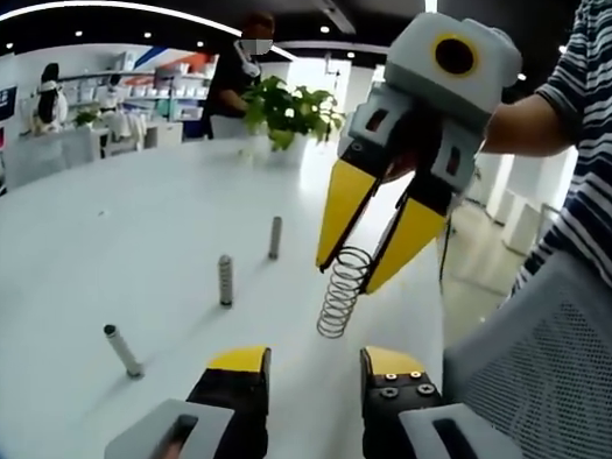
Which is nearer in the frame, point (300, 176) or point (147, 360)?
point (147, 360)

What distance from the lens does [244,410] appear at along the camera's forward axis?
0.059m

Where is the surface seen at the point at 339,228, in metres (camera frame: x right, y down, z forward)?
(0.014, 0.000, 0.100)

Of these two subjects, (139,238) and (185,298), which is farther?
(139,238)

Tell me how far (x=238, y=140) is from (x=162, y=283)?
1269mm

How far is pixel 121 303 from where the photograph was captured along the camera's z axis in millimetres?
203

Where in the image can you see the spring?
[342,292]

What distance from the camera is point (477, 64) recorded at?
9.1 centimetres

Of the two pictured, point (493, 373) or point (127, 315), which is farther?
point (127, 315)

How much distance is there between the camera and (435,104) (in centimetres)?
13.2

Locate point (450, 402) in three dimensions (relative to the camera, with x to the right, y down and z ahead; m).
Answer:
(0.137, 0.168, 0.163)

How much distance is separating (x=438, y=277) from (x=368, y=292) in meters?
0.316

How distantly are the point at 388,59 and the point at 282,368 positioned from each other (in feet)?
0.805

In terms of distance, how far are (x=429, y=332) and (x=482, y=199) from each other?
17.865ft

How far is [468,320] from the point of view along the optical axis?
1.459 meters

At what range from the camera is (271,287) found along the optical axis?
281 mm

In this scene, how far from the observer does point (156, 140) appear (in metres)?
2.332

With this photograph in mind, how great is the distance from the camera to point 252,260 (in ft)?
1.059
